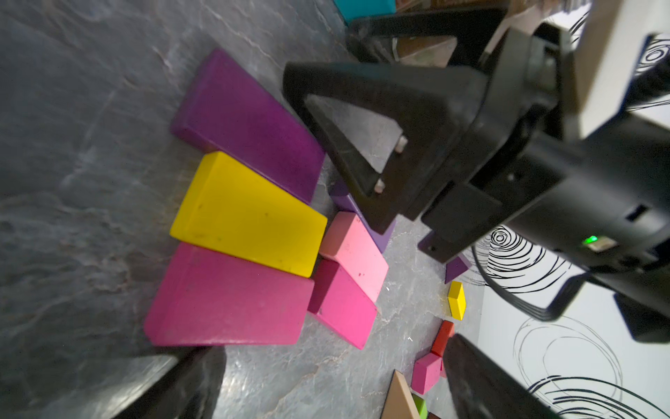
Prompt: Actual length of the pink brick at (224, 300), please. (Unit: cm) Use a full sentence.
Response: The true length of the pink brick at (224, 300), not its pixel size, is 6.2 cm.

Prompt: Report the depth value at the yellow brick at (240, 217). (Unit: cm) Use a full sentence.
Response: Measured from the camera, the yellow brick at (240, 217) is 8.6 cm away.

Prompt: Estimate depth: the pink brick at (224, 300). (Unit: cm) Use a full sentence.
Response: Looking through the camera, the pink brick at (224, 300) is about 8.3 cm away.

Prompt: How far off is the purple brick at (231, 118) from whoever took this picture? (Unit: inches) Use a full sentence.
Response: From the viewpoint of this photo, the purple brick at (231, 118) is 3.2 in away.

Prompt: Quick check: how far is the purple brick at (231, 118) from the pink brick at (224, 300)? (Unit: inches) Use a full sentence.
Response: The vector from the purple brick at (231, 118) to the pink brick at (224, 300) has a length of 2.3 in.

